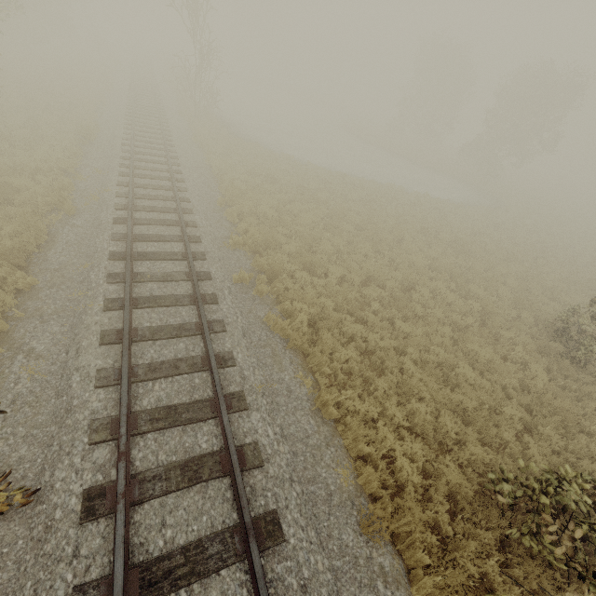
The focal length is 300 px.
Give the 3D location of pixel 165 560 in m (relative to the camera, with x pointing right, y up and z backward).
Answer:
(-1.67, -3.29, -3.74)

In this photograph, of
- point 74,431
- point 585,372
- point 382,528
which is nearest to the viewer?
point 74,431

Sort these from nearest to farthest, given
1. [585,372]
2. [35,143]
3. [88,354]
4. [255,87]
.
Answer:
[88,354] → [585,372] → [35,143] → [255,87]

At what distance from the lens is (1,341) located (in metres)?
5.84

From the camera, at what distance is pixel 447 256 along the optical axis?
49.2 ft

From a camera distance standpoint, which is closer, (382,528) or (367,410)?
(382,528)

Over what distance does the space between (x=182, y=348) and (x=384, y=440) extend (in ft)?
15.1

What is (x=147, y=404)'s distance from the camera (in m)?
5.23

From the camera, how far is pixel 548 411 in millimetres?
8055

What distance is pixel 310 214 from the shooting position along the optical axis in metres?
14.2

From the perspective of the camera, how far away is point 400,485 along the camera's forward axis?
591cm

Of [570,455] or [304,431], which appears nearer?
[304,431]

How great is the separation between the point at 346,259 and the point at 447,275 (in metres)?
4.52

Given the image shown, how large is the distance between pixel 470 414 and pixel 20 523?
27.5 ft

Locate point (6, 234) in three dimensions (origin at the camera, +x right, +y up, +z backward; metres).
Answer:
(-7.95, 1.74, -8.14)

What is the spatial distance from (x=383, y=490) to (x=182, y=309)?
561cm

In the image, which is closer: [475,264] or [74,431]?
[74,431]

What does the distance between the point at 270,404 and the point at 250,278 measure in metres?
4.06

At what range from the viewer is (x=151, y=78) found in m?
31.1

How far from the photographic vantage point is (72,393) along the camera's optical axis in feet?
16.7
